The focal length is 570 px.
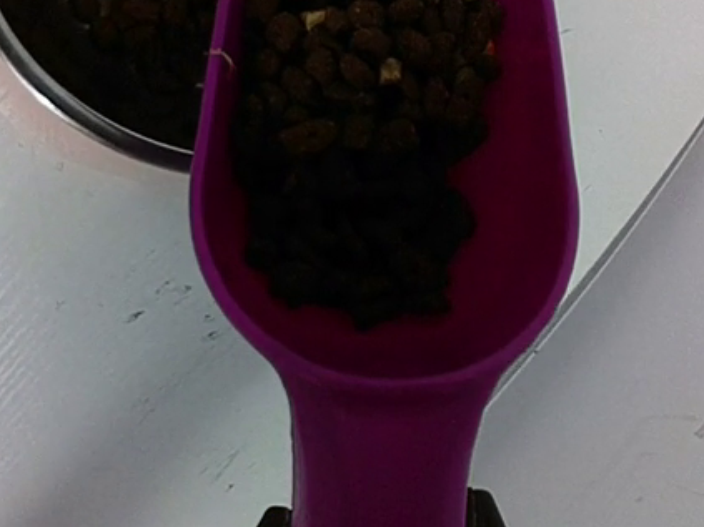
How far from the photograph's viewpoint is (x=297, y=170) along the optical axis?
0.09 metres

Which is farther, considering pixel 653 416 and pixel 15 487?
pixel 653 416

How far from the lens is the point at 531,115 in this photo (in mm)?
97

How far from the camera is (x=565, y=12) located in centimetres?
25.7

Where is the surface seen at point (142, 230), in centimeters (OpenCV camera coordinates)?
(-7.1, -1.1, 18.5)

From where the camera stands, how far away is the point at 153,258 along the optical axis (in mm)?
191

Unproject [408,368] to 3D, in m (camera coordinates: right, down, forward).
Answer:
(0.008, 0.014, 0.078)

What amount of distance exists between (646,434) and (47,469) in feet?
0.95

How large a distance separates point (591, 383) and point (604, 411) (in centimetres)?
2.1

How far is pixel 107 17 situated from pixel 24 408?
0.14m

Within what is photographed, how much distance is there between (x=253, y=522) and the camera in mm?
252

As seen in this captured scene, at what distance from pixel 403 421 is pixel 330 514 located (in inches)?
0.63

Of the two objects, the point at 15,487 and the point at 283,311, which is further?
the point at 15,487

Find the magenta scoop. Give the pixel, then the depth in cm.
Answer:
[393, 291], 9.6 cm

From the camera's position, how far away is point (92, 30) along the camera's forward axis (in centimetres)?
11.9

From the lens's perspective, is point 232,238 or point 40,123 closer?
point 232,238

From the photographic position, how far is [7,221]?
16.0 cm

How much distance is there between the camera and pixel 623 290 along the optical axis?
1.100ft
